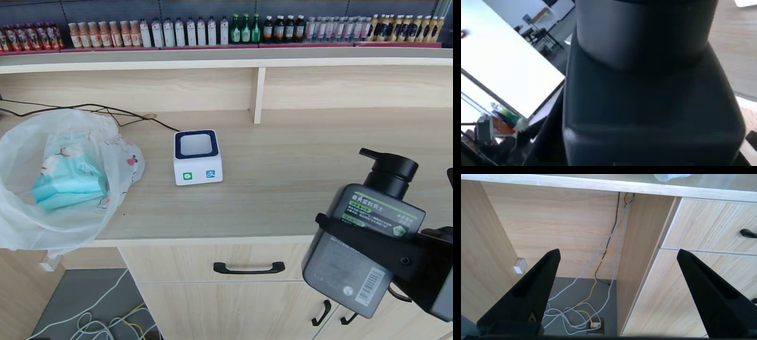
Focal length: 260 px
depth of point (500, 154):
20.1in
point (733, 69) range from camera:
13.2in
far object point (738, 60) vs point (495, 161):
point (495, 161)
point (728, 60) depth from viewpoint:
13.9in
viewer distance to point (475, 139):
19.6in
